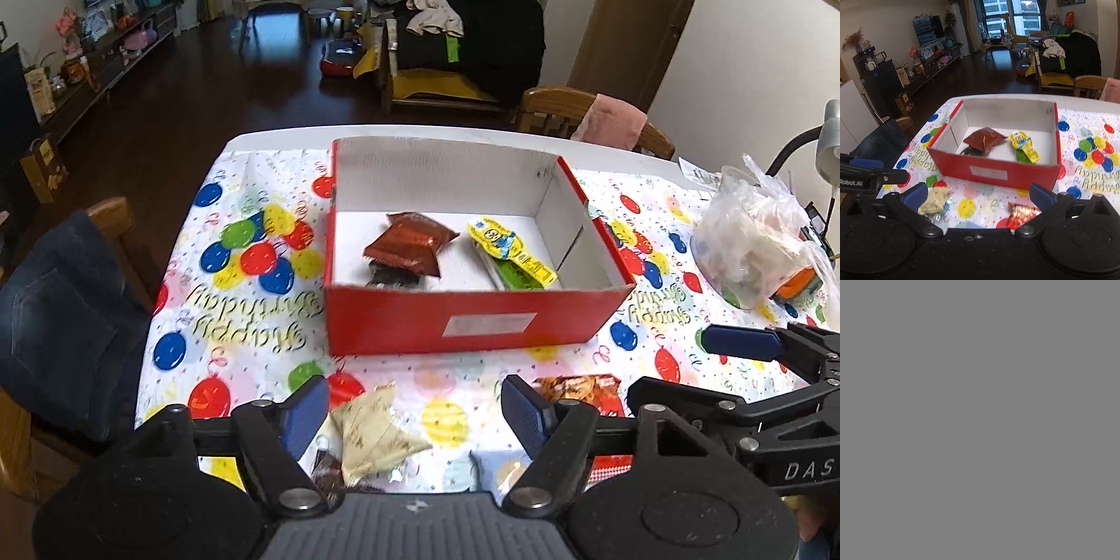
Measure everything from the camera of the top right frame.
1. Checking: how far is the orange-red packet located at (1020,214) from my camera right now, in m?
0.271m.
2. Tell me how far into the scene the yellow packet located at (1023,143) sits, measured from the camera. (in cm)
40.1cm.
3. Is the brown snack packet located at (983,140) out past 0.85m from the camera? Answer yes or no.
No.
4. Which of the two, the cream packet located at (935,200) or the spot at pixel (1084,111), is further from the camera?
The spot at pixel (1084,111).
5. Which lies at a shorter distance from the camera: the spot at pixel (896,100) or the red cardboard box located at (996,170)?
The red cardboard box located at (996,170).
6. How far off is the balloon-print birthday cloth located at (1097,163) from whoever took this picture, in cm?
33.9cm.
